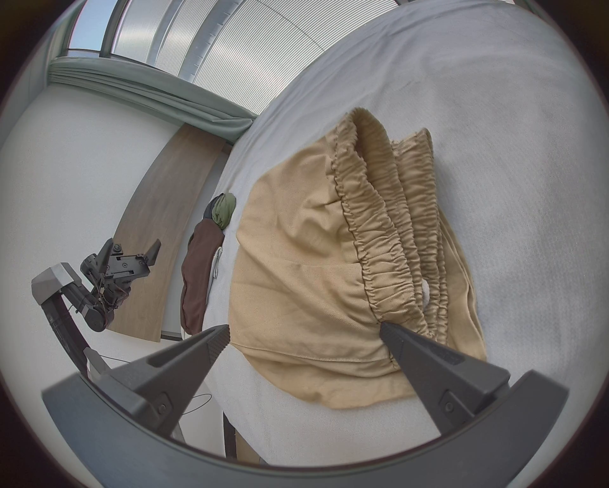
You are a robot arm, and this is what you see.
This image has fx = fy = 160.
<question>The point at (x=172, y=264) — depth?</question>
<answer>Its depth is about 76 cm.</answer>
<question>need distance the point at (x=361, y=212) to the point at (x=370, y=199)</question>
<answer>I'd say 1 cm.</answer>
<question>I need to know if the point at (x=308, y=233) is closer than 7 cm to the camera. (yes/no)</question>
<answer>no</answer>
